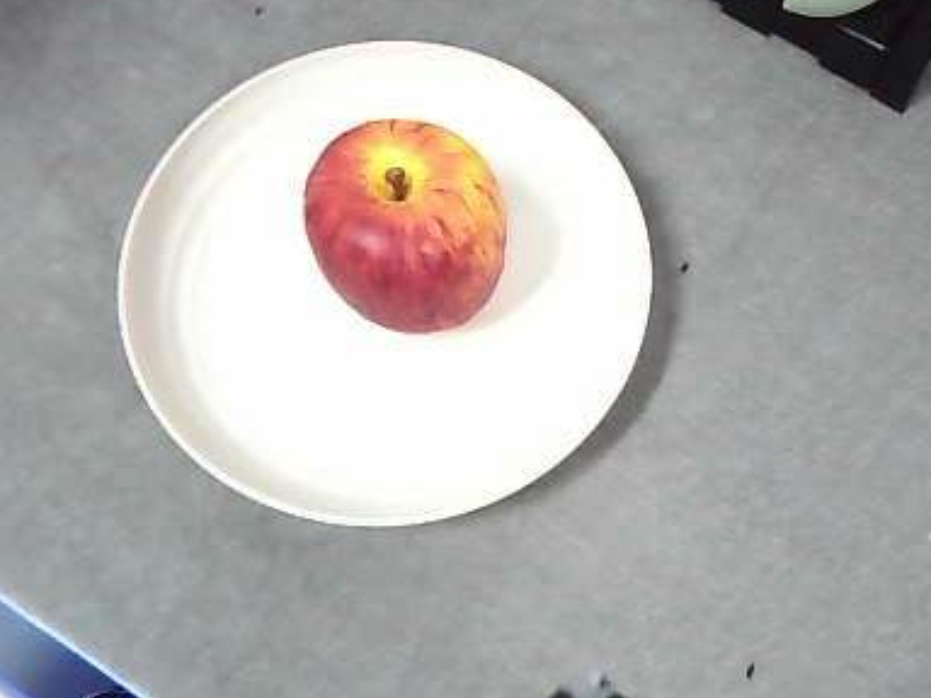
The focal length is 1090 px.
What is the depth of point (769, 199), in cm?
45.5
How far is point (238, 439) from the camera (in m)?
0.414
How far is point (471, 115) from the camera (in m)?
0.445
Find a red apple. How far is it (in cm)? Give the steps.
Pixel: (408, 226)
Edge pixels: (404, 119), (404, 333)
Apparent span = 333 − 119 = 214 px
True span ≈ 7.3 cm
Depth = focal length × true span ÷ apparent span = 1090 × 7.3 ÷ 214 = 37.2 cm
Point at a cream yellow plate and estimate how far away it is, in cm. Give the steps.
Pixel: (289, 410)
Edge pixels: (120, 284), (653, 284)
Apparent span = 653 − 120 = 533 px
True span ≈ 20.3 cm
Depth = focal length × true span ÷ apparent span = 1090 × 20.3 ÷ 533 = 41.5 cm
